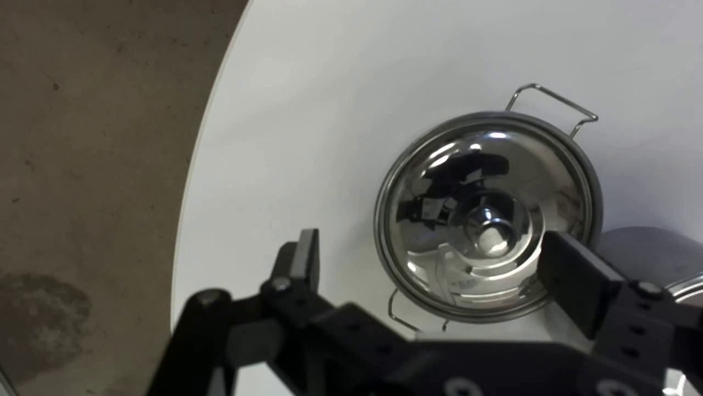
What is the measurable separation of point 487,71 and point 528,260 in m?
0.097

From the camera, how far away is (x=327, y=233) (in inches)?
9.32

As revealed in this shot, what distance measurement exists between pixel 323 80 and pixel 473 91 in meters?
0.079

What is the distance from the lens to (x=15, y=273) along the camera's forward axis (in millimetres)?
1167

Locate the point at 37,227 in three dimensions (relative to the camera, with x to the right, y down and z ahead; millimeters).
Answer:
(-877, 80, 1121)

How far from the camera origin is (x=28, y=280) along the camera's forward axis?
117.0 centimetres

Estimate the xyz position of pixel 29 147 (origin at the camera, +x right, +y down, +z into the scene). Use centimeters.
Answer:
(-84.8, -13.6, 106.1)

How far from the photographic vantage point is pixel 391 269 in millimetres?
195

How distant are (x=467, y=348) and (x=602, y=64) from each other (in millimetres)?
178

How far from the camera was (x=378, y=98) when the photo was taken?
8.49 inches

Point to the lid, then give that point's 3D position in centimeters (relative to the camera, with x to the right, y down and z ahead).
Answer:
(477, 201), at (5.6, 0.1, 18.0)

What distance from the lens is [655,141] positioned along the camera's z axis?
0.208 m

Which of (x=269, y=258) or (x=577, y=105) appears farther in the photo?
(x=269, y=258)

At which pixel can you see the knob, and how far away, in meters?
(491, 236), 0.178 meters

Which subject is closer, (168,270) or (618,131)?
(618,131)

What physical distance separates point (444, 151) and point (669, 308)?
0.097 meters

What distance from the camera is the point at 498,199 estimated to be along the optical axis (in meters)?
0.179

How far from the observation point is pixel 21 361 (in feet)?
4.103
